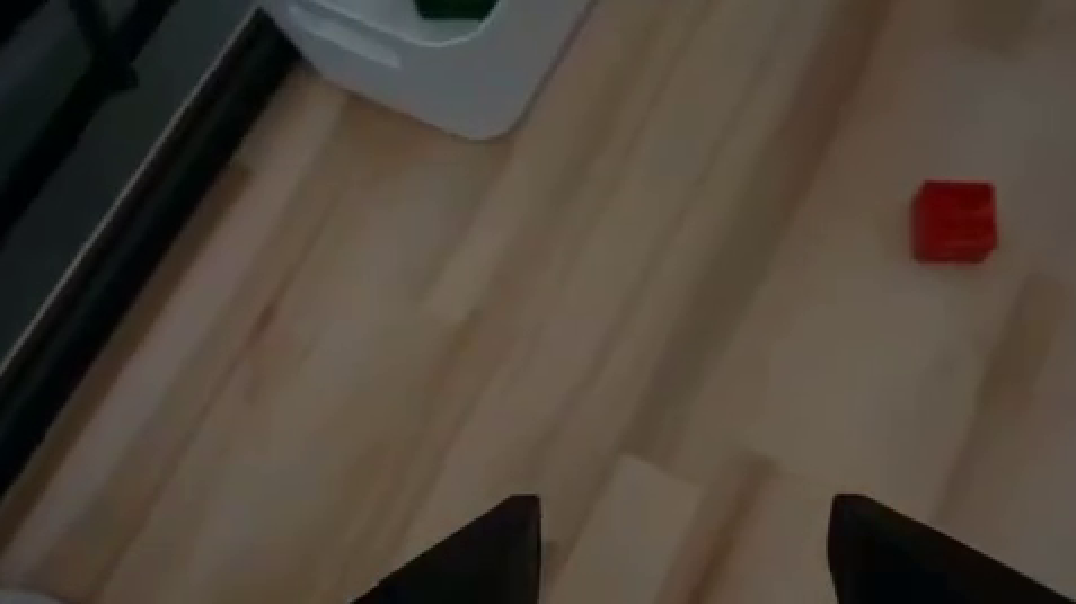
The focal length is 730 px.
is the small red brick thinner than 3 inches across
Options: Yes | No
Yes
